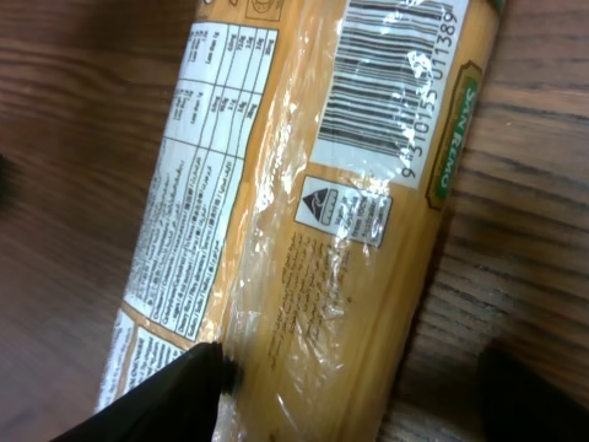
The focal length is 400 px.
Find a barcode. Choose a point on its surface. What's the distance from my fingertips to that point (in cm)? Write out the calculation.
Where the fingertips would meet: at (351, 365), depth ≈ 9.5 cm
Barcode: at (400, 32), depth ≈ 8.6 cm
Forward = object depth − fingertip depth = 8.6 − 9.5 = -0.9 cm
Right of the fingertips ≈ 1.1 cm
Down from the fingertips ≈ -7.5 cm
Distance = √(forward² + right² + down²) = √((-0.9)² + 1.1² + (-7.5)²) = 7.6 cm
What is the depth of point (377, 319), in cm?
8.9
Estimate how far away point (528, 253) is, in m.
0.097
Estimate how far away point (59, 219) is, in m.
0.180
